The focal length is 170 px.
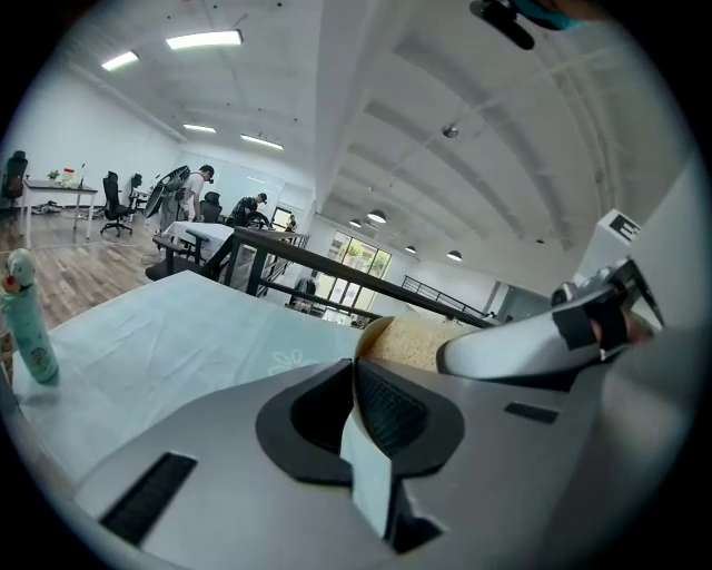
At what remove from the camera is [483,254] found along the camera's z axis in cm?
468.8

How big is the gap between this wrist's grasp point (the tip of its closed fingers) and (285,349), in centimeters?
45.8

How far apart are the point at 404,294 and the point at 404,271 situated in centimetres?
590.1

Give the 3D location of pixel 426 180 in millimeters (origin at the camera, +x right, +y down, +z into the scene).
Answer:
(1786, -2387, 3562)

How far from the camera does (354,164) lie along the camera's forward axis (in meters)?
4.015

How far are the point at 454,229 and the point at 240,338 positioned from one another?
639.3 centimetres

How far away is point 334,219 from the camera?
5895 millimetres

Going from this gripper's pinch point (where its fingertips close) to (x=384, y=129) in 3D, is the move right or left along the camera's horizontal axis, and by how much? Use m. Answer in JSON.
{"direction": "right", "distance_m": 0.578}

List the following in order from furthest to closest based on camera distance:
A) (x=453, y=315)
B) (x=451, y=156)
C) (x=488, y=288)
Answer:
(x=488, y=288), (x=451, y=156), (x=453, y=315)

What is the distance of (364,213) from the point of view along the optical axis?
19.261 ft

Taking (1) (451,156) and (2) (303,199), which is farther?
(2) (303,199)

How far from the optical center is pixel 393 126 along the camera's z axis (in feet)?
7.768

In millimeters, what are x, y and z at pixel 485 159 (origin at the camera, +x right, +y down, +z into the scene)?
(2352, -2119, 2137)

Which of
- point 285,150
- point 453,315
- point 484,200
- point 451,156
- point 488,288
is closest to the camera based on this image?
point 453,315

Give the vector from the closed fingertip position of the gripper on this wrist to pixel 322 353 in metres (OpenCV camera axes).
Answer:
(-0.115, 0.202, 0.426)

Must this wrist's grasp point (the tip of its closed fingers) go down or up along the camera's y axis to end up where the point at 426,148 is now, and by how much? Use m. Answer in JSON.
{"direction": "up", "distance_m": 2.551}

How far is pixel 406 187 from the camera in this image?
4155 millimetres

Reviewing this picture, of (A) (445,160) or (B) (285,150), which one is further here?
(B) (285,150)

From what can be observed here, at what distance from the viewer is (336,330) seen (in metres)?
0.733

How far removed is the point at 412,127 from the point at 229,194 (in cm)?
465.9

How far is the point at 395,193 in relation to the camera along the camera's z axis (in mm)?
4643

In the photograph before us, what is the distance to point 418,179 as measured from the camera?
11.990 ft

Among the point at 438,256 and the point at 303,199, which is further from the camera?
the point at 438,256

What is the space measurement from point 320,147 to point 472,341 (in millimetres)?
2322

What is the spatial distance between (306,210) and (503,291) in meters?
6.717

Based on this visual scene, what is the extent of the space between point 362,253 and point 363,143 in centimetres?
377.3

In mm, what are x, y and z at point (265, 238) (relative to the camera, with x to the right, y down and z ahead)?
(-443, -200, 775)
